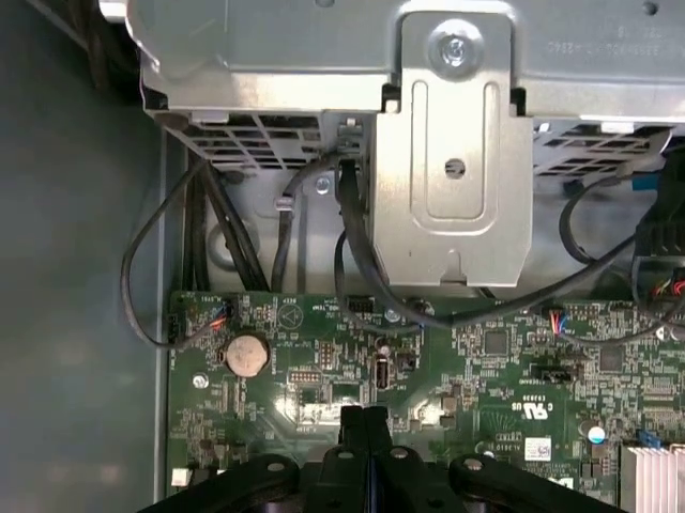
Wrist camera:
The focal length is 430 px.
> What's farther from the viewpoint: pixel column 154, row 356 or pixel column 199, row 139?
pixel column 154, row 356
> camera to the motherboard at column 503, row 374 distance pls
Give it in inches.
8.3
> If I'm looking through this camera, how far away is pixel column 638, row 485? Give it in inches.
7.9
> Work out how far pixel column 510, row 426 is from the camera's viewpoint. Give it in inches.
8.3
